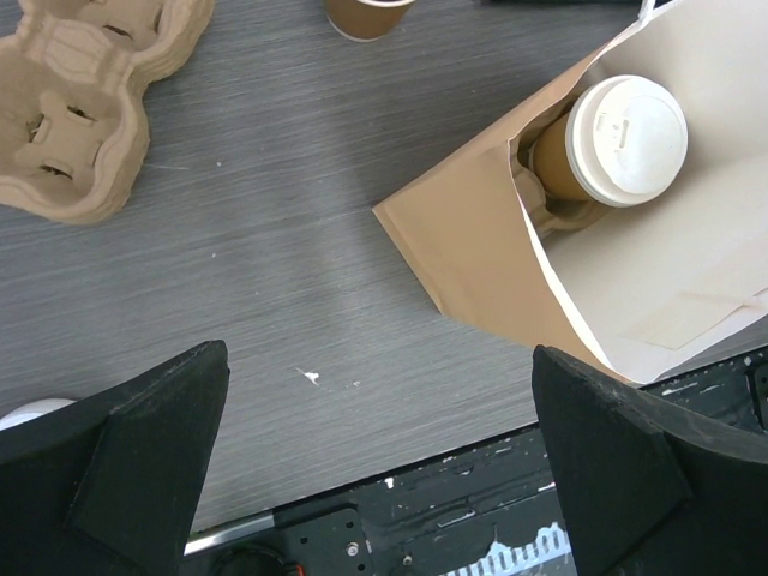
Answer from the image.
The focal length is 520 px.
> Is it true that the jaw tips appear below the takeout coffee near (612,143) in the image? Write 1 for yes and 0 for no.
1
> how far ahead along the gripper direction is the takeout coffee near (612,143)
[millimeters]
218 millimeters
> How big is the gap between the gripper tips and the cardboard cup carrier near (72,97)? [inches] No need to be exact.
13 inches
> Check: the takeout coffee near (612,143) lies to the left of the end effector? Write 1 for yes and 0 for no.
0
